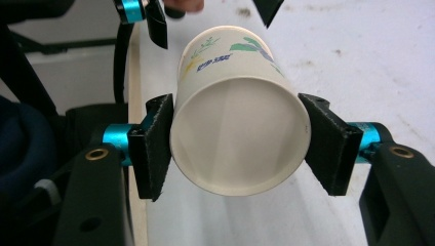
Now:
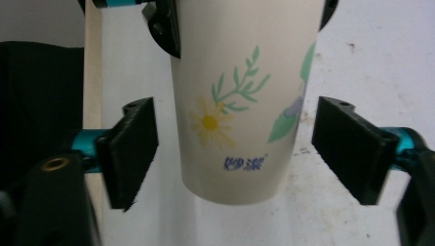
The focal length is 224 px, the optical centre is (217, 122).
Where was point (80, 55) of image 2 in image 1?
[125, 107]
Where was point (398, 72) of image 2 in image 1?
[387, 63]
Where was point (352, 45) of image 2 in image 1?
[338, 51]
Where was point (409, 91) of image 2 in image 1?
[403, 75]
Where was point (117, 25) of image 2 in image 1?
[151, 69]
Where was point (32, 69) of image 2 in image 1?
[91, 120]
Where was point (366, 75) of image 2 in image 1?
[357, 69]
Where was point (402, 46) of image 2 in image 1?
[386, 45]
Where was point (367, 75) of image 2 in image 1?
[358, 69]
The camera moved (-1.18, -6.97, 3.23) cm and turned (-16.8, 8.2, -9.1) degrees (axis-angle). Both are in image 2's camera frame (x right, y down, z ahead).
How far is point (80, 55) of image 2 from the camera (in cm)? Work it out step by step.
In image 1: (125, 107)
Lens distortion: small
With the camera's turn undone = (125, 107) rotated by (16.8, -8.2, 9.1) degrees = (85, 14)
Disparity in y = 14 - 55 = -41 px
Pixels from centre = 14 - 122 = -108 px
Depth = (focal length × move down - pixels from centre × move ahead) / disparity = (224 × (-6.97) - (-108) × 3.23) / (-41) = (-1561.28 - (-348.84)) / (-41) = -1212.44 / (-41) = 29.6 cm
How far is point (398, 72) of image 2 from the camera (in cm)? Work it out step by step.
In image 1: (387, 63)
Lens distortion: small
With the camera's turn undone = (387, 63) rotated by (16.8, -8.2, 9.1) degrees = (368, 22)
Disparity in y = 22 - 72 = -50 px
Pixels from centre = 22 - 122 = -100 px
Depth = (focal length × move down - pixels from centre × move ahead) / disparity = (224 × (-6.97) - (-100) × 3.23) / (-50) = (-1561.28 - (-323)) / (-50) = -1238.28 / (-50) = 24.8 cm
